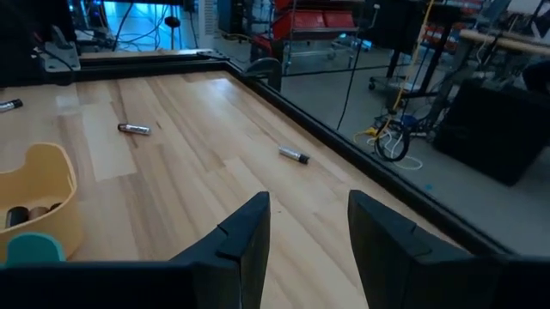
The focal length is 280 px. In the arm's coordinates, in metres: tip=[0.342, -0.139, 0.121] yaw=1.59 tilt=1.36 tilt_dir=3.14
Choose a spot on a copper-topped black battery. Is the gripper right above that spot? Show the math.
Copper-topped black battery: at (18, 214)
Going straight down, the gripper lands: below the image
Error right in the image: about -0.213 m
Error up in the image: about 0.085 m
Image right, in the arm's axes = (cos(yaw), sin(yaw)) = (cos(1.59), sin(1.59)) = (-0.019, 1.000)
Image up, in the arm's axes = (-sin(yaw), cos(yaw)) = (-1.000, -0.019)
Move = error right * image right + error up * image up = -0.213 * (-0.019, 1.000) + 0.085 * (-1.000, -0.019) = (-0.081, -0.215) m
Target = tip + move = (0.342, -0.139) + (-0.081, -0.215) = (0.261, -0.354) m
Distance to move = sqrt((-0.081)^2 + (-0.215)^2) = 0.230 m
Lined up (within 0.02 m)? 0.230 >= 0.02, so no
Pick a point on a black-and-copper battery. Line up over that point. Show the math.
Black-and-copper battery: at (126, 128)
Going straight down, the gripper lands: below the image
Error right in the image: about -0.204 m
Error up in the image: about 0.258 m
Image right, in the arm's axes = (cos(yaw), sin(yaw)) = (cos(1.59), sin(1.59)) = (-0.019, 1.000)
Image up, in the arm's axes = (-sin(yaw), cos(yaw)) = (-1.000, -0.019)
Move = error right * image right + error up * image up = -0.204 * (-0.019, 1.000) + 0.258 * (-1.000, -0.019) = (-0.254, -0.209) m
Target = tip + move = (0.342, -0.139) + (-0.254, -0.209) = (0.088, -0.348) m
Distance to move = sqrt((-0.254)^2 + (-0.209)^2) = 0.329 m
Lined up before moving (within 0.02 m)? 0.329 >= 0.02, so no
